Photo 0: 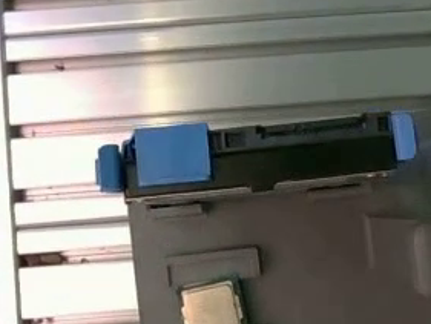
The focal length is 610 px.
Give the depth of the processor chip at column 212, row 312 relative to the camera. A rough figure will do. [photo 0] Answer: 0.35 metres
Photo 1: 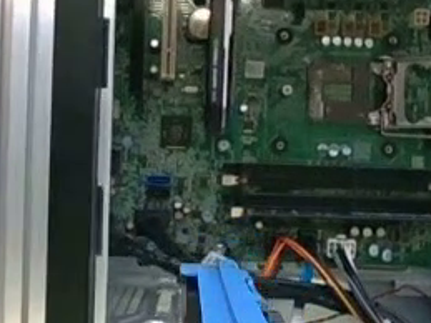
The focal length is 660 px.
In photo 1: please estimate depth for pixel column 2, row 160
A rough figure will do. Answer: 0.47 metres
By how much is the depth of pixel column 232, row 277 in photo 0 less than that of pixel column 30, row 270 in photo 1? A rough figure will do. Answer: 0.12 metres
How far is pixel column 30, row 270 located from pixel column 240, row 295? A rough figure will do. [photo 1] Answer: 0.33 metres
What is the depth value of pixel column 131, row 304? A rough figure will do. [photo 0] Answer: 0.38 metres
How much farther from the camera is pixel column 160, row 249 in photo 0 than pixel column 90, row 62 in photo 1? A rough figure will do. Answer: 0.07 metres
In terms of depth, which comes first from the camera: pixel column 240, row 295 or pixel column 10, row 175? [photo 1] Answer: pixel column 240, row 295
